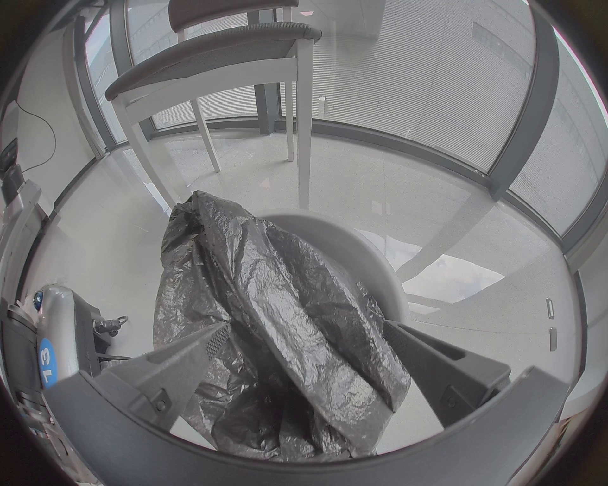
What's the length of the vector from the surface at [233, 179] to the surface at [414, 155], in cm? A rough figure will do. That's roughly 97 centimeters.
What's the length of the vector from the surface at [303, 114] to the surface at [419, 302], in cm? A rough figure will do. That's roughly 49 centimeters.
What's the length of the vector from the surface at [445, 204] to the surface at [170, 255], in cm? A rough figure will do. That's roughly 86 centimeters.
